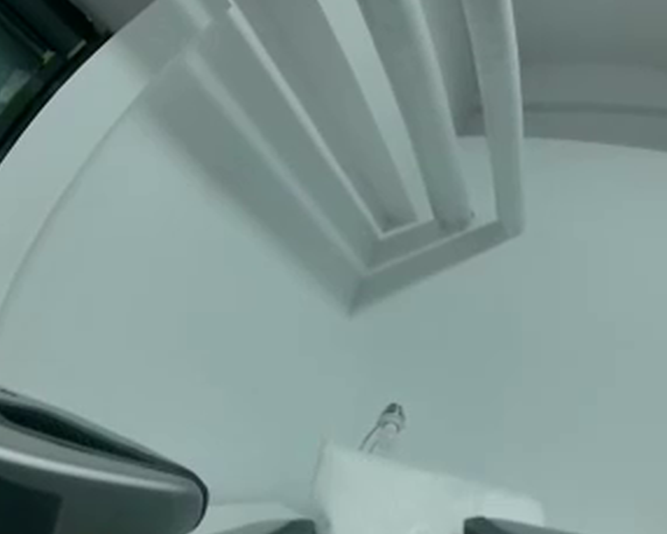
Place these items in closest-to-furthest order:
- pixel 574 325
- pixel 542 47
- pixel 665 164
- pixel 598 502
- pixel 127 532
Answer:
pixel 127 532, pixel 598 502, pixel 574 325, pixel 665 164, pixel 542 47

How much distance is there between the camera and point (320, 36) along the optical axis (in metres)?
0.901

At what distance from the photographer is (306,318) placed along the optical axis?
1.090 metres

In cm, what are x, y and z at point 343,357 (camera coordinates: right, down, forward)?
(3.3, 31.0, 118.0)

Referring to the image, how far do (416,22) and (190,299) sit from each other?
2.605ft

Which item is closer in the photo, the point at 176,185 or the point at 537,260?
the point at 176,185

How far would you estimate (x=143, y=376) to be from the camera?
0.680 meters

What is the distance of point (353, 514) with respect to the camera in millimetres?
100

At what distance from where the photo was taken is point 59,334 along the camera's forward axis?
550 mm

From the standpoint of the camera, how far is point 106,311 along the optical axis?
625 mm

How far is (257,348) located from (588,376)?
3.010 ft

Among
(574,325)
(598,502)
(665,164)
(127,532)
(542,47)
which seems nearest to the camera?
(127,532)

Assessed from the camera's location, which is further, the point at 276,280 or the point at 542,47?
the point at 542,47

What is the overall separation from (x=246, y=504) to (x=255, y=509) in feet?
0.126

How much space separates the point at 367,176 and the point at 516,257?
58.9 cm

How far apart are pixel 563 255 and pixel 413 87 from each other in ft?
2.238

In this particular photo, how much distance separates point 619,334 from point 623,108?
1.271m

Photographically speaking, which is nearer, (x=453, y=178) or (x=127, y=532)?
(x=127, y=532)

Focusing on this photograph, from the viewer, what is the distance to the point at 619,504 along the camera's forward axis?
56.2 cm

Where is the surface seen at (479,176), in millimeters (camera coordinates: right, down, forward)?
(565, -377, 1342)

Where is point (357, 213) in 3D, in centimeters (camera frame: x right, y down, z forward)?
(8.7, -19.7, 130.4)

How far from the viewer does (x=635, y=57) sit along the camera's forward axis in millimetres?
1436

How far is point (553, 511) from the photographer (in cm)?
63.3
